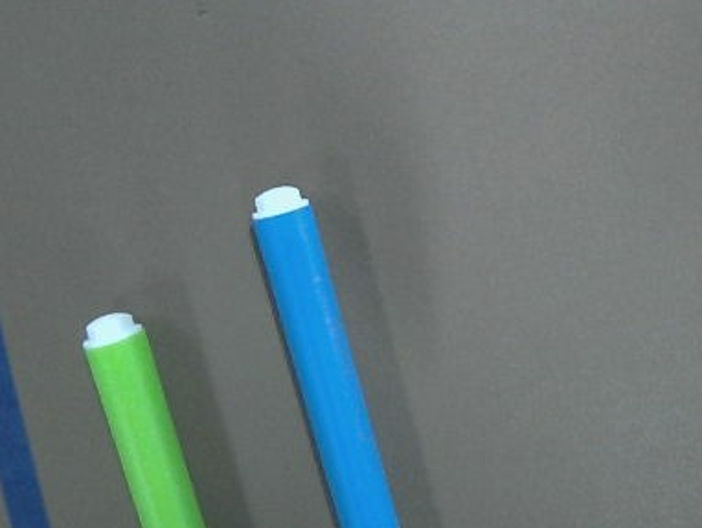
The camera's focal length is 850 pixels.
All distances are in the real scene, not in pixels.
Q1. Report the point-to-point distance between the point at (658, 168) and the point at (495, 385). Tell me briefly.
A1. Just about 3.0 inches.

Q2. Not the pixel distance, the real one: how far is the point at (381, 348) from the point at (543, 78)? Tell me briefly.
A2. It's about 3.4 inches.

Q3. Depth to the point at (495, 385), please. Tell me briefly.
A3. The camera is 9.4 inches from the point at (495, 385).

